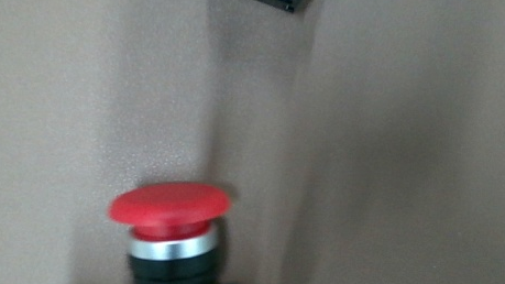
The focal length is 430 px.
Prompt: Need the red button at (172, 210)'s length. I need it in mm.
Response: It's 37 mm long.

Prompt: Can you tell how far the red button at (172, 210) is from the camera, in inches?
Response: 5.0 in, roughly.

